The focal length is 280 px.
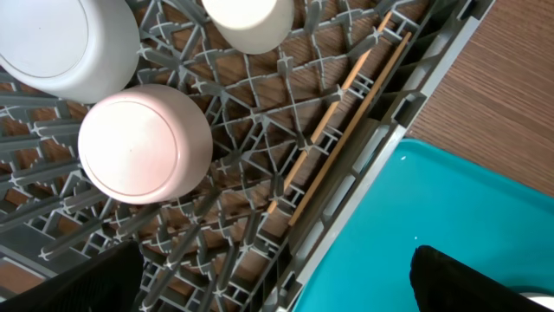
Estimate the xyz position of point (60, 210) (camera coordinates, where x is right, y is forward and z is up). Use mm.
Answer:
(-261, 334, -64)

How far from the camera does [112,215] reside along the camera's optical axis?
1.107 feet

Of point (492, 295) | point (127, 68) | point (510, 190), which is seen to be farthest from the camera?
point (510, 190)

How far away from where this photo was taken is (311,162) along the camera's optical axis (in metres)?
0.323

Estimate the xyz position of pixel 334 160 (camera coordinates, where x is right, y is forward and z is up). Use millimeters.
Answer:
(63, 313, -4)

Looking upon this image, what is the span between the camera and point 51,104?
0.320 m

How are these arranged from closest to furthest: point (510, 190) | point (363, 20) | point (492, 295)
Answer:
1. point (492, 295)
2. point (363, 20)
3. point (510, 190)

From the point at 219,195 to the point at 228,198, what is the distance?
0.71 inches

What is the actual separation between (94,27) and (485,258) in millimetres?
487

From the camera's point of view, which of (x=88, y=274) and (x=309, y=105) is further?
(x=309, y=105)

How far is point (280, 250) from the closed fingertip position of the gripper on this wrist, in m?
0.249

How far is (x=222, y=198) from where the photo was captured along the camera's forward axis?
33.6 centimetres

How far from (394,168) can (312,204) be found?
111mm

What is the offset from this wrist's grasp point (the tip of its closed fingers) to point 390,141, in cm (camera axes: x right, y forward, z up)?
(9.2, 13.2, 4.6)

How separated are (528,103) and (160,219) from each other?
451mm

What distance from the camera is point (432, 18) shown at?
0.964 feet

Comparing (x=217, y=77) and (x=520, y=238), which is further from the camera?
(x=520, y=238)

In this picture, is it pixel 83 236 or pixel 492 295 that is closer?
pixel 492 295

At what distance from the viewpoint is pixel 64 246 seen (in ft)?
0.903

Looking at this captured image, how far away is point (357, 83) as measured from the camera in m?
0.300

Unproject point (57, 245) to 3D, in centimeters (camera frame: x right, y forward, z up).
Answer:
(-21.2, 26.7, -8.5)

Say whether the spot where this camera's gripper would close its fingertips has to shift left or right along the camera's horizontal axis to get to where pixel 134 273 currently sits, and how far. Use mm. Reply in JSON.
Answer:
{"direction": "left", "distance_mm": 46}

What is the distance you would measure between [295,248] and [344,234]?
0.090 m

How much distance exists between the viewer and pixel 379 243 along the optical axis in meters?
0.349

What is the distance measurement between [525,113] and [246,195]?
1.109 ft

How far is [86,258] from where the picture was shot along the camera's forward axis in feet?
1.119

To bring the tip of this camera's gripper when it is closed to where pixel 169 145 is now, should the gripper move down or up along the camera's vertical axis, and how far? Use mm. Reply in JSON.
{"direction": "up", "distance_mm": 44}
